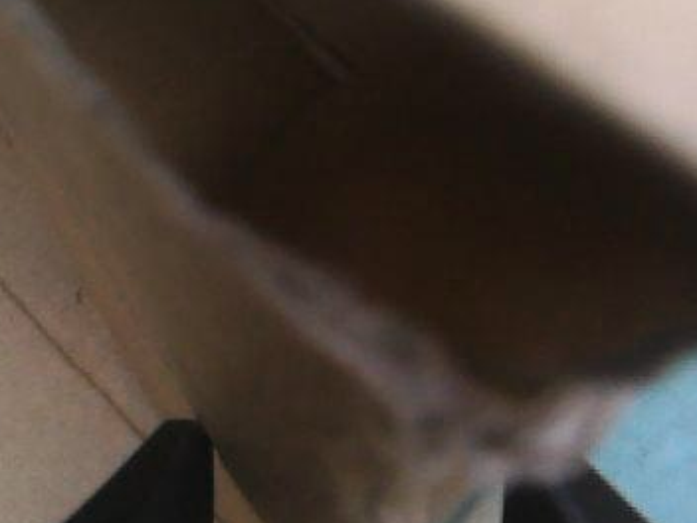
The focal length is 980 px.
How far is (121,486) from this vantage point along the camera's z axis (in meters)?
0.099

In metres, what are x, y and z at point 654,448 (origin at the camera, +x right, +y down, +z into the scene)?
(0.068, 0.041, 0.218)

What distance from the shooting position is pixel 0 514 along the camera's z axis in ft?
0.709

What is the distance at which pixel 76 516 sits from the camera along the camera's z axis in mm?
93

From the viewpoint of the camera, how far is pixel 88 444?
22.1 centimetres

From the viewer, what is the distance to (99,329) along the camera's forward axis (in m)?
0.229

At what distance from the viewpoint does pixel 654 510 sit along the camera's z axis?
21.4 cm

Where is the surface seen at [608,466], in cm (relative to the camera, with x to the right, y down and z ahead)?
(5.7, 4.5, 21.7)

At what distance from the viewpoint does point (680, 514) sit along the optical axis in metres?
0.214

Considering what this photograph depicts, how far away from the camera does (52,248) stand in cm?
23.5

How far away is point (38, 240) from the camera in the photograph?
236 millimetres
